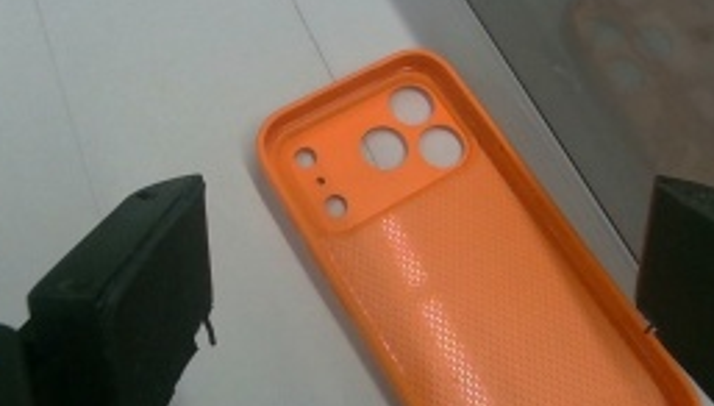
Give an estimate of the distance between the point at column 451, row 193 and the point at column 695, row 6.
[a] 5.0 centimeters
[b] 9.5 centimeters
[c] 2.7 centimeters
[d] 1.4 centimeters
[b] 9.5 centimeters
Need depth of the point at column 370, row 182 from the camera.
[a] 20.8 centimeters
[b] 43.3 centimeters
[a] 20.8 centimeters
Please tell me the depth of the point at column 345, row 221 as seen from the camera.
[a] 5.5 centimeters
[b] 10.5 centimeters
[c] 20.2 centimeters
[c] 20.2 centimeters
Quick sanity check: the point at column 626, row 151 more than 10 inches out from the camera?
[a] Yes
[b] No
[b] No
